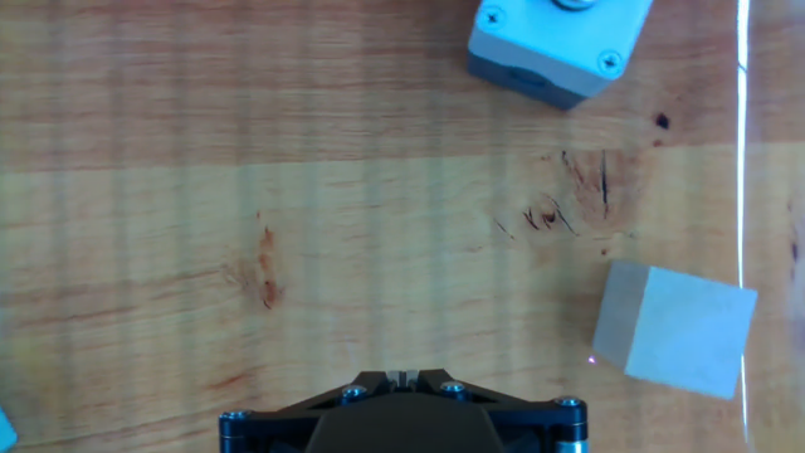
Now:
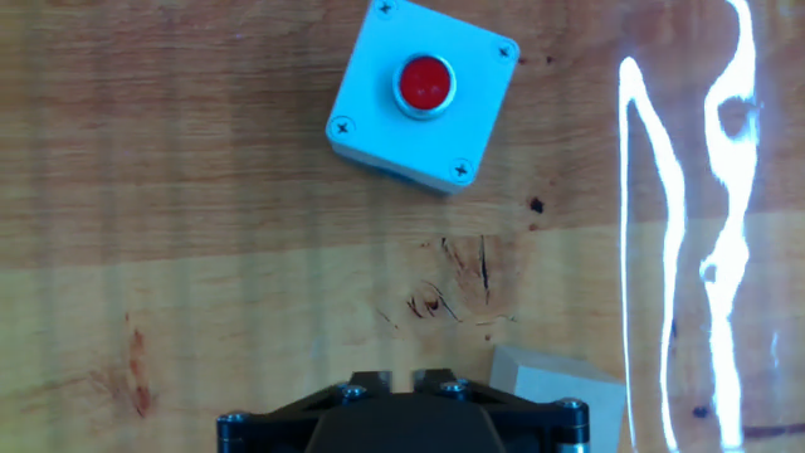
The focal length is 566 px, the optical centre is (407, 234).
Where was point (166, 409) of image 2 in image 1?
[292, 304]
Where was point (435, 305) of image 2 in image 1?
[552, 217]
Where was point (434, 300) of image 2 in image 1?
[551, 212]
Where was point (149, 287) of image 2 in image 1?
[279, 188]
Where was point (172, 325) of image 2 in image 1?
[300, 225]
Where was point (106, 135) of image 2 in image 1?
[243, 40]
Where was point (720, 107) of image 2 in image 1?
out of view
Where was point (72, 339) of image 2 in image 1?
[207, 233]
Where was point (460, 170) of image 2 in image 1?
[609, 63]
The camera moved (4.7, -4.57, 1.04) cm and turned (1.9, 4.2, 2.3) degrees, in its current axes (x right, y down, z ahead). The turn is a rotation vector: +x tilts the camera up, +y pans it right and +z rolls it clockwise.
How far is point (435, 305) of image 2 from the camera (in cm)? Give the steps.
In image 1: (552, 217)
Lens distortion: small
Corrected for the turn = (552, 217) rotated by (-1.9, -4.2, -2.3) degrees = (508, 231)
Parallax in y = 231 − 305 = -74 px
Pixels from centre = 231 − 234 = -3 px
Depth = (focal length × move down − pixels from centre × move ahead) ÷ parallax = (566 × (-4.57) − (-3) × 1.04) ÷ (-74) = (-2586.62 − (-3.12)) ÷ (-74) = -2583.5 ÷ (-74) = 34.9 cm
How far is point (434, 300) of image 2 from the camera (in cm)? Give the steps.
In image 1: (551, 212)
Lens distortion: small
Corrected for the turn = (551, 212) rotated by (-1.9, -4.2, -2.3) degrees = (507, 226)
Parallax in y = 226 − 300 = -74 px
Pixels from centre = 226 − 234 = -8 px
Depth = (focal length × move down − pixels from centre × move ahead) ÷ parallax = (566 × (-4.57) − (-8) × 1.04) ÷ (-74) = (-2586.62 − (-8.32)) ÷ (-74) = -2578.3 ÷ (-74) = 34.8 cm
